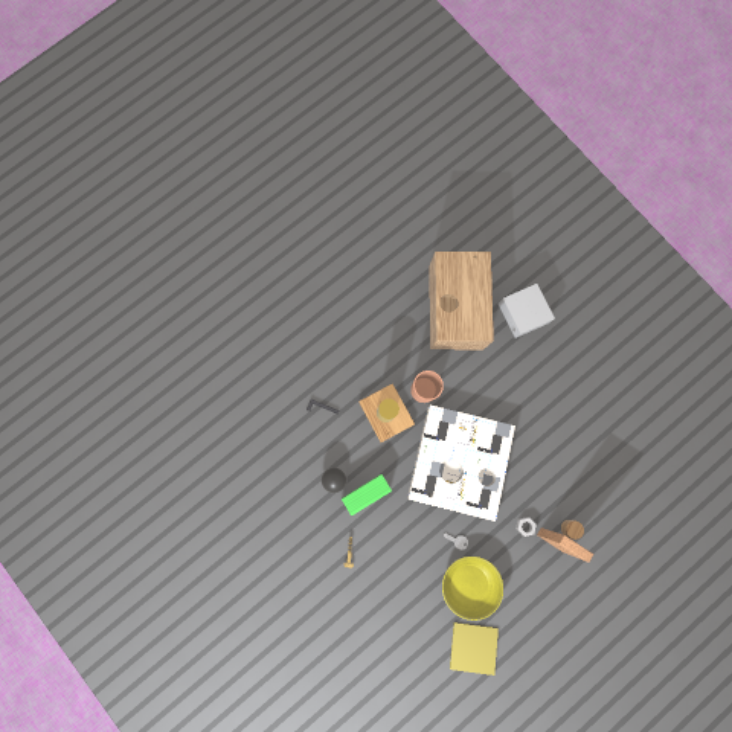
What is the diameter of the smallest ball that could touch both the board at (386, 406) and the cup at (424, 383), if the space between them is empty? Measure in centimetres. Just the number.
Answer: 2.0
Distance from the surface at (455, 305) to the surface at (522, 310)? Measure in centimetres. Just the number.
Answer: 11.5
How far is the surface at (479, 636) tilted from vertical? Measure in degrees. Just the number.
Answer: 90
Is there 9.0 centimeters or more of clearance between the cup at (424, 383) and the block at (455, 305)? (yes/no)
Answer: no
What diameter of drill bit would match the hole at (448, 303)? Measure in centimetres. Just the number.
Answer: 2.9
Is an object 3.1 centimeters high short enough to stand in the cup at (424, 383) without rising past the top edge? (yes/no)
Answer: yes
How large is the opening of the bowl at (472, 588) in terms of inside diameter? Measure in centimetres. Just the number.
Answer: 8.9
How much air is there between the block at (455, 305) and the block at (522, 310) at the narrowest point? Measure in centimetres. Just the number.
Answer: 2.7
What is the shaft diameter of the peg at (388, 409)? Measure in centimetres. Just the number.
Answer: 3.0
